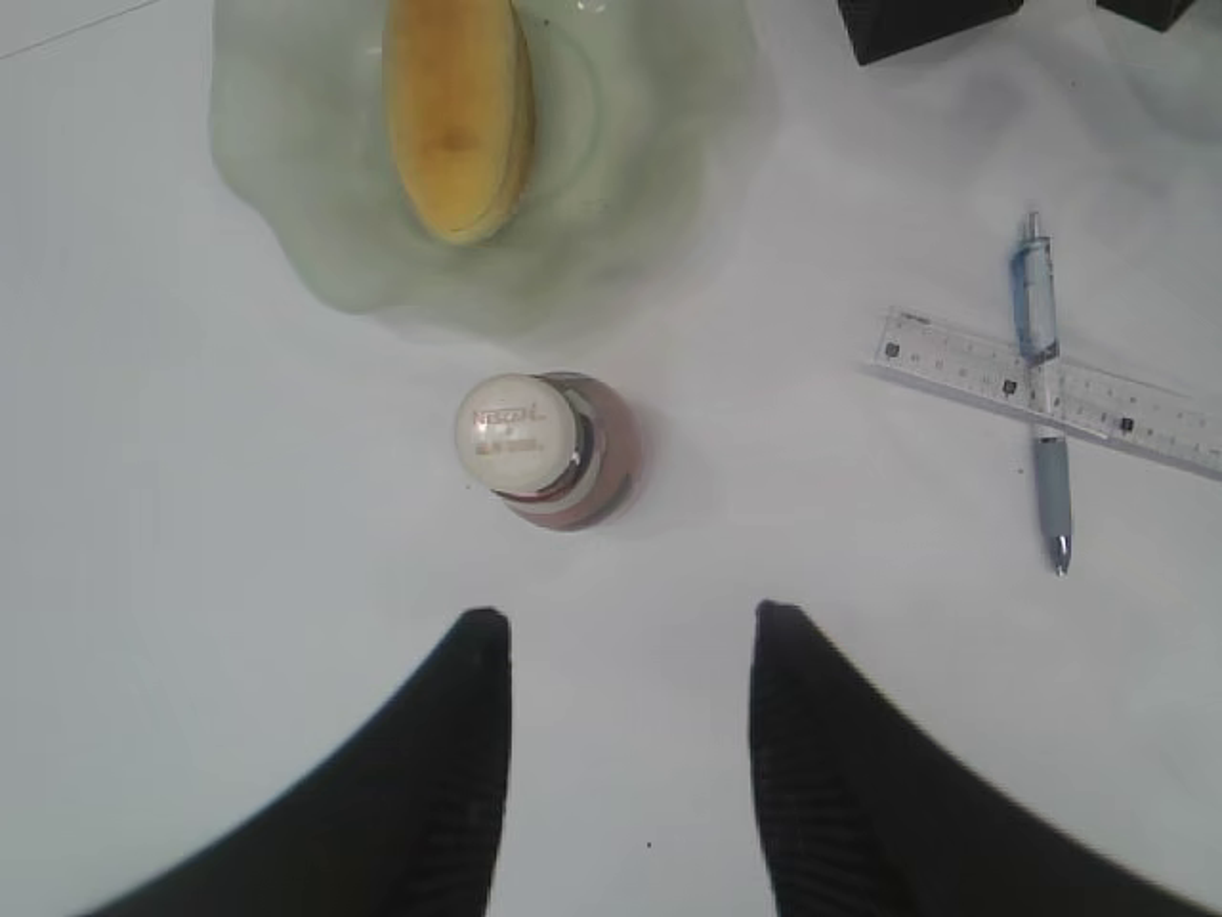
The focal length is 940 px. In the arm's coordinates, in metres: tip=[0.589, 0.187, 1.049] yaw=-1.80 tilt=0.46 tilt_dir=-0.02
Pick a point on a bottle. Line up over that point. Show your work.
Bottle: at (548, 440)
Where the gripper would land: (687, 555)
Offset right in the image ≈ -0.033 m
Offset up in the image ≈ 0.039 m
Image right, in the arm's axes = (cos(yaw), sin(yaw)) = (cos(-1.80), sin(-1.80)) = (-0.227, -0.974)
Image up, in the arm's axes = (-sin(yaw), cos(yaw)) = (0.974, -0.227)
Move = offset right × image right + offset up × image up = -0.033 × (-0.227, -0.974) + 0.039 × (0.974, -0.227) = (0.045, 0.023) m
New position = tip + move = (0.589, 0.187) + (0.045, 0.023) = (0.634, 0.210) m
Length of the move = √(0.045² + 0.023²) = 0.051 m
Lined up before moving (within 0.02 m)? 0.051 ≥ 0.02, so no
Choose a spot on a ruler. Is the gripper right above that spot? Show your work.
Ruler: at (1138, 419)
Where the gripper would land: (687, 555)
Offset right in the image ≈ 0.184 m
Offset up in the image ≈ 0.059 m
Image right, in the arm's axes = (cos(yaw), sin(yaw)) = (cos(-1.80), sin(-1.80)) = (-0.227, -0.974)
Image up, in the arm's axes = (-sin(yaw), cos(yaw)) = (0.974, -0.227)
Move = offset right × image right + offset up × image up = 0.184 × (-0.227, -0.974) + 0.059 × (0.974, -0.227) = (0.016, -0.193) m
New position = tip + move = (0.589, 0.187) + (0.016, -0.193) = (0.605, -0.006) m
Length of the move = √(0.016² + (-0.193)²) = 0.194 m
Lined up (within 0.02 m)? 0.194 ≥ 0.02, so no
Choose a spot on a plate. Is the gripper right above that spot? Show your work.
Plate: at (642, 81)
Where the gripper would land: (687, 555)
Offset right in the image ≈ -0.021 m
Offset up in the image ≈ 0.209 m
Image right, in the arm's axes = (cos(yaw), sin(yaw)) = (cos(-1.80), sin(-1.80)) = (-0.227, -0.974)
Image up, in the arm's axes = (-sin(yaw), cos(yaw)) = (0.974, -0.227)
Move = offset right × image right + offset up × image up = -0.021 × (-0.227, -0.974) + 0.209 × (0.974, -0.227) = (0.208, -0.027) m
New position = tip + move = (0.589, 0.187) + (0.208, -0.027) = (0.797, 0.160) m
Length of the move = √(0.208² + (-0.027)²) = 0.210 m
Lined up (within 0.02 m)? 0.210 ≥ 0.02, so no
